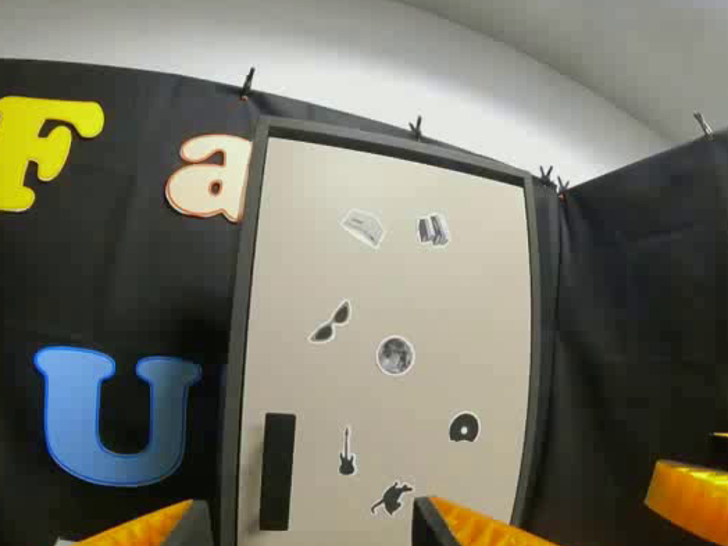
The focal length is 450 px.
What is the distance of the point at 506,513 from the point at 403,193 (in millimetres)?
479

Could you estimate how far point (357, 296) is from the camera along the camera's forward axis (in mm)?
485

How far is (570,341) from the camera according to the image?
4.333 ft

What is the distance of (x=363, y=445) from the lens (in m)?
0.45

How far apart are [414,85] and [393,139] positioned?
995 mm

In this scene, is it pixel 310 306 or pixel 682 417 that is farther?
pixel 682 417

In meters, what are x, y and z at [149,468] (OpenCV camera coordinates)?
(-0.409, 0.433, 0.712)

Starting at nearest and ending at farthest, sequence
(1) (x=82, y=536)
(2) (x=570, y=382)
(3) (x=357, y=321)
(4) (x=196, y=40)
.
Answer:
(3) (x=357, y=321), (1) (x=82, y=536), (4) (x=196, y=40), (2) (x=570, y=382)

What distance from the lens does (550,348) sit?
4.393 feet

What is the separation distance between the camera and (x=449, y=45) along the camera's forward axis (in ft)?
5.16

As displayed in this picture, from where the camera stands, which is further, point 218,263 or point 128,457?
point 218,263

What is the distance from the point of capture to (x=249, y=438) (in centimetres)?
41.4

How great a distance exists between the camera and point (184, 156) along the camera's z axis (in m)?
0.91

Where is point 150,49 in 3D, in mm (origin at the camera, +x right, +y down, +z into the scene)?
(-552, -703, 962)

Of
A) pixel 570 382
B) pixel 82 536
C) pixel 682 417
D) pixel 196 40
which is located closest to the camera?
pixel 82 536

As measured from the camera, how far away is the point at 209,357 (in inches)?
33.01

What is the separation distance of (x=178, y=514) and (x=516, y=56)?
2221mm

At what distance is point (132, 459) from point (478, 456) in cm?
64.3

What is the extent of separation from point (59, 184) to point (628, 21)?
223.7cm

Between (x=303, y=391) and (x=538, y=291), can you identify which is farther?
(x=538, y=291)

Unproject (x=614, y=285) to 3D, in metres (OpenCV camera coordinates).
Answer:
(0.773, 0.034, 1.212)

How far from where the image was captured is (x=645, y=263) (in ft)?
3.67

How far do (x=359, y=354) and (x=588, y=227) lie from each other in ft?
3.96
